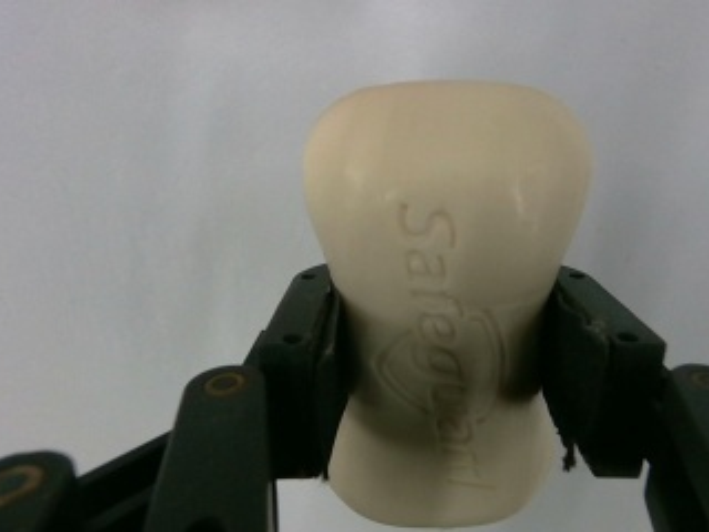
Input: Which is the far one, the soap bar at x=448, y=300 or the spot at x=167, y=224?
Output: The spot at x=167, y=224 sits farther back.
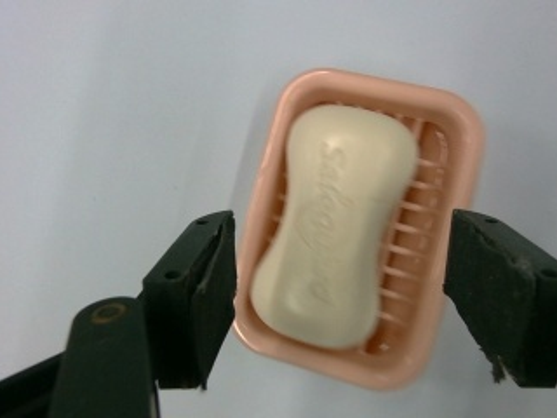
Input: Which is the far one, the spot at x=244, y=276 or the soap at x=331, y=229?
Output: The spot at x=244, y=276 sits farther back.
